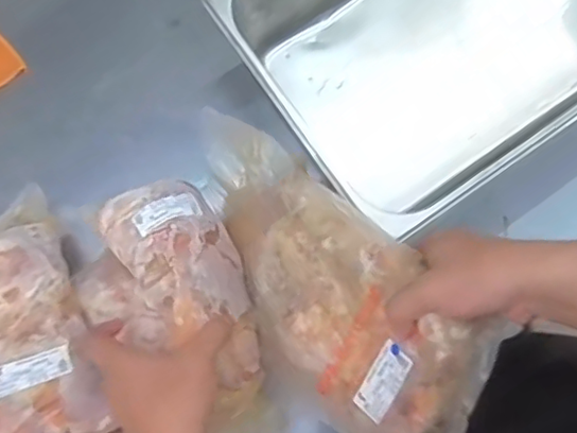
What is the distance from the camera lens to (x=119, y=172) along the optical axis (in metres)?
0.793

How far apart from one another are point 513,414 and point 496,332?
0.654ft

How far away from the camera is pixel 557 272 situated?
1.335 feet

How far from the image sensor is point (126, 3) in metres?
0.798

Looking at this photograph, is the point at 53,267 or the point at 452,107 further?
the point at 452,107

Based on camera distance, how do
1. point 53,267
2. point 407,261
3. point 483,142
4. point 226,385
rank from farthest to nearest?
1. point 483,142
2. point 53,267
3. point 226,385
4. point 407,261

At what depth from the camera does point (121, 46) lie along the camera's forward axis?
798 millimetres

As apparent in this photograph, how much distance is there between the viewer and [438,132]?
2.531ft

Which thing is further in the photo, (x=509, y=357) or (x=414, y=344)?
(x=509, y=357)

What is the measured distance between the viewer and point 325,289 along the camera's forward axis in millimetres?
544

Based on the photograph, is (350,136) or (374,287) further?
(350,136)

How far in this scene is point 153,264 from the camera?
596mm

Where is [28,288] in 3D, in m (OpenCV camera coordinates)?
(-0.254, 0.071, 0.640)

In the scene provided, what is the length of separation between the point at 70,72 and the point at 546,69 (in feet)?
1.910

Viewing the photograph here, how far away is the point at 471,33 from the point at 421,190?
21.8 cm

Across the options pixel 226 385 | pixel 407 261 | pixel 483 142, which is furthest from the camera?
pixel 483 142

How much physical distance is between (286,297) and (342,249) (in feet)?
0.267

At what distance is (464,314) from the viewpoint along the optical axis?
447mm

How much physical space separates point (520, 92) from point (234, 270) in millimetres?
421

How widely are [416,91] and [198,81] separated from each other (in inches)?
10.92

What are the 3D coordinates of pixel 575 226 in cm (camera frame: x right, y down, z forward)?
(36.7, 1.3, 79.9)

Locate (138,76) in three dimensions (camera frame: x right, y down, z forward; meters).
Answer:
(-0.184, -0.172, 0.806)

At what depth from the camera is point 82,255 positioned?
779 mm
